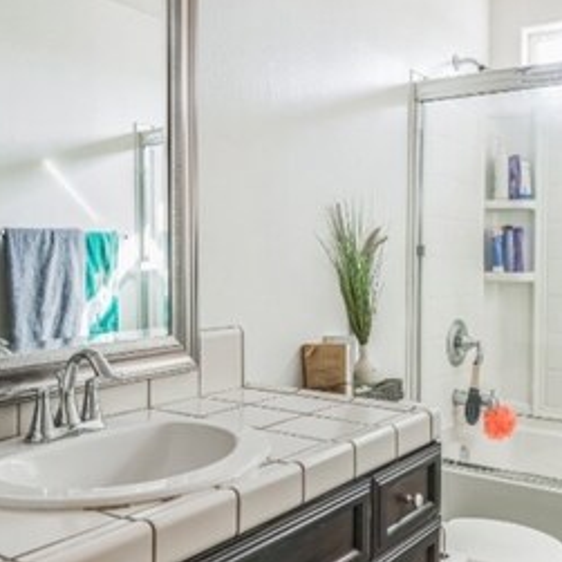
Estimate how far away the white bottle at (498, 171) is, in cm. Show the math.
Opposite edges: (499, 136), (497, 199)
Physical size ≈ 26.4 cm
Size in the image = √((499 − 497)² + (199 − 136)²) = 63 px
Focal length ≈ 690 px
Depth = focal length × physical size / size in the image = 690 × 26.4 / 63 = 289.1 cm
